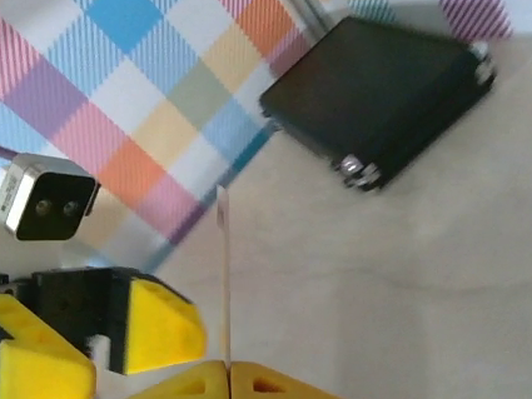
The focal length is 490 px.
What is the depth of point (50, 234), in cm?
27.0
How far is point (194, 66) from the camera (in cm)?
81.4
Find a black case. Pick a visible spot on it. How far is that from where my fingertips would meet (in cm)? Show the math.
Where the fingertips would meet: at (231, 390), depth ≈ 9.3 cm
Black case: at (379, 98), depth ≈ 59.9 cm
Forward = object depth - fingertip depth = 59.9 - 9.3 = 50.6 cm
Right of the fingertips ≈ 18.9 cm
Down from the fingertips ≈ -16.6 cm
Total distance = sqrt(forward^2 + right^2 + down^2) = sqrt(50.6^2 + 18.9^2 + (-16.6)^2) = 56.5 cm
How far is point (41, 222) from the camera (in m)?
0.26
